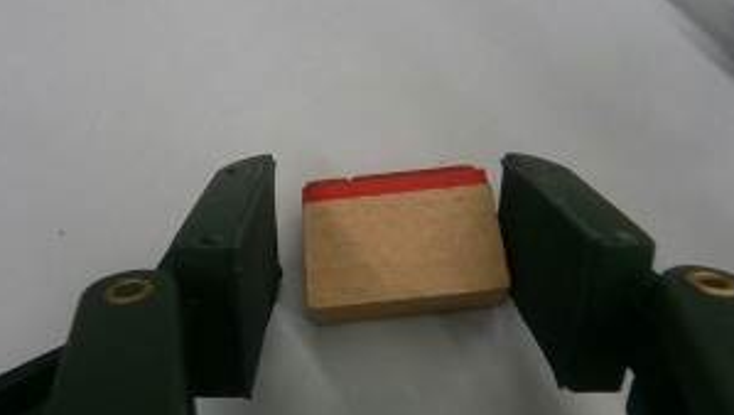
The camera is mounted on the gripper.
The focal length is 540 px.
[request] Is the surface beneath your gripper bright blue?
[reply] No, the surface is a pale whitish grey, not bright blue.
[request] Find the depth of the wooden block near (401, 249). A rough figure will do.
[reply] About 3 inches.
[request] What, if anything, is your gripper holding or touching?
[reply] My open jaws are on either side of a wooden block, which is very close to or touching the right jaw but isn't clamped between both.
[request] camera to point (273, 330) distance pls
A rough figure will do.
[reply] About 4 inches.
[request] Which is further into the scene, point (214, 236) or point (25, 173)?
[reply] Point (25, 173).
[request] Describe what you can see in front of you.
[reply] A light brown wooden block with a red strip along its far edge lies on a plain, pale surface. The two dark jaws of my gripper are positioned on its left and right. The surface around it is mostly bare.
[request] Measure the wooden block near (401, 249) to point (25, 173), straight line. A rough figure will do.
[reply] About 4 inches.
